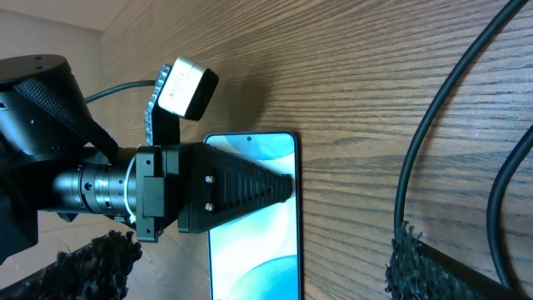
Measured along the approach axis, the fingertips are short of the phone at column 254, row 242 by 102 mm.
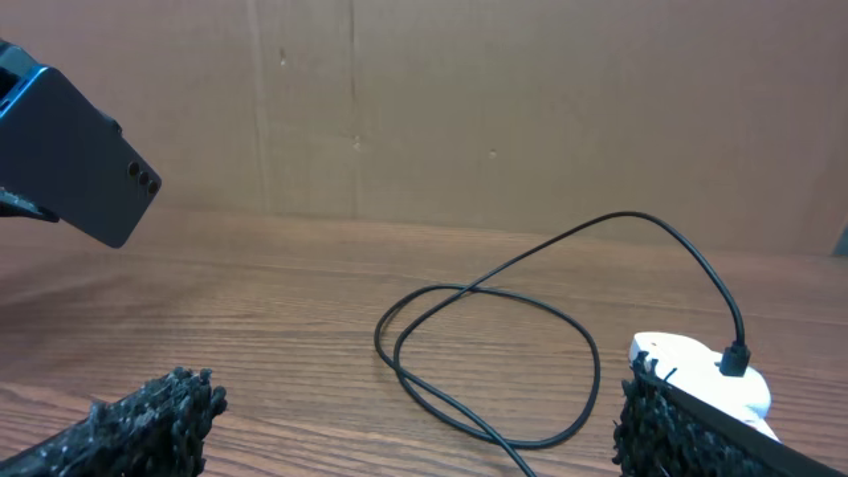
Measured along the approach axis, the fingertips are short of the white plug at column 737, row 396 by 135 mm.
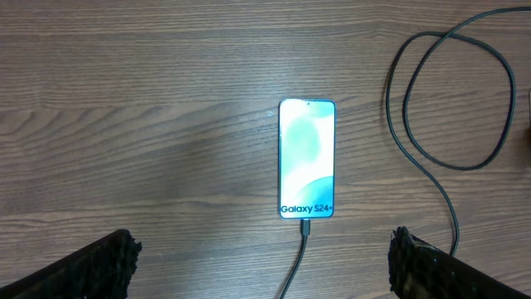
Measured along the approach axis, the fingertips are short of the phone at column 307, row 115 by 268 mm.
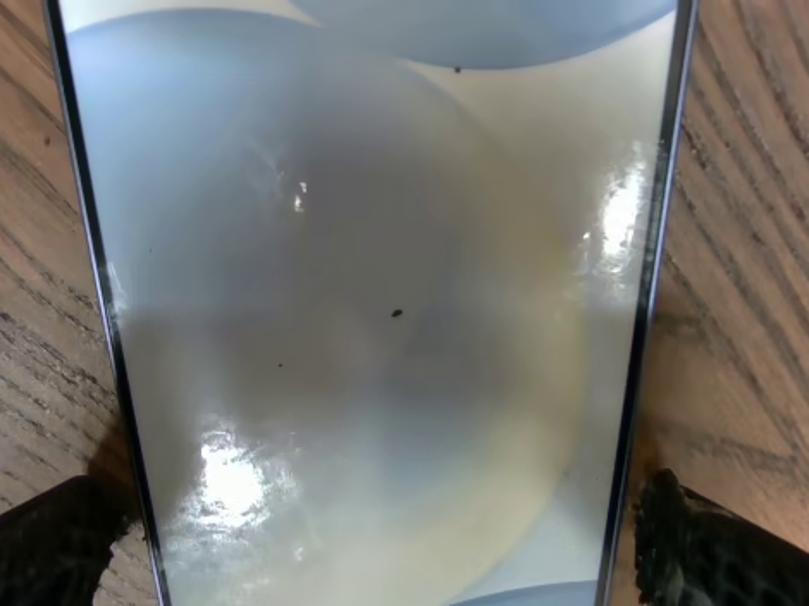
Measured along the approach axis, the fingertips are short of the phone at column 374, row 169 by 9 mm.
